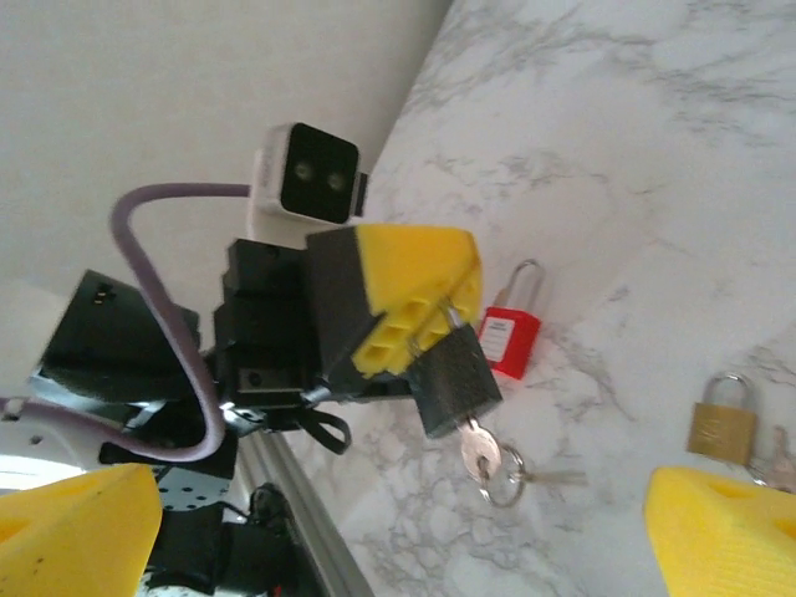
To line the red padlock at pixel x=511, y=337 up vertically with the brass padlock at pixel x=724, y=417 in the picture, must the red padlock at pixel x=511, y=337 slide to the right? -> yes
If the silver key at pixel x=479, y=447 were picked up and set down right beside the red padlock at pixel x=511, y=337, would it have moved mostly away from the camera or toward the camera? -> away from the camera
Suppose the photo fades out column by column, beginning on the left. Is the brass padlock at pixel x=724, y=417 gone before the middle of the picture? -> no
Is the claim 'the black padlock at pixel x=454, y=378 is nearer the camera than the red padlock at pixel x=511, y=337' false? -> no
